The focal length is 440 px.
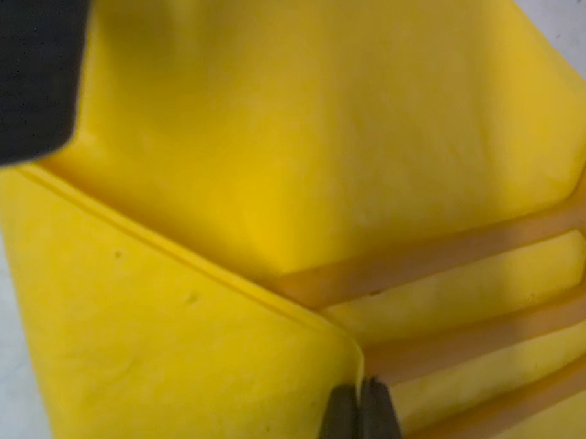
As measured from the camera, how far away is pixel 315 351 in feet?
0.333

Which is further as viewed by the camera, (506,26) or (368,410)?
(506,26)

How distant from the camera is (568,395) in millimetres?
124

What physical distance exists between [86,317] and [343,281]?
5.1 centimetres

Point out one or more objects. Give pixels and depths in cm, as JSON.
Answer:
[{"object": "napkin", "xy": [278, 85], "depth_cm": 9.6}]

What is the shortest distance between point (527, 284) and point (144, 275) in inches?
3.84

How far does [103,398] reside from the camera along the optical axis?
0.309 ft

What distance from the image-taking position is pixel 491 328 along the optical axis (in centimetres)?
11.4

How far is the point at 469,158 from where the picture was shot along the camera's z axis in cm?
11.0

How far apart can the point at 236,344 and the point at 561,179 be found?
97mm

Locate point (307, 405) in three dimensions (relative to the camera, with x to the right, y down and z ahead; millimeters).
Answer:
(4, 37, 102)

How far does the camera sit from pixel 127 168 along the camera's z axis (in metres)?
0.091

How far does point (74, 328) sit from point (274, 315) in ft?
0.122

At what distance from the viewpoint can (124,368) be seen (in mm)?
94

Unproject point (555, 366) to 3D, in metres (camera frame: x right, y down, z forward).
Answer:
(0.077, 0.040, 0.124)

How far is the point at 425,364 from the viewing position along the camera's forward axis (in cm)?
10.9

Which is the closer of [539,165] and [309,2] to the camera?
[309,2]
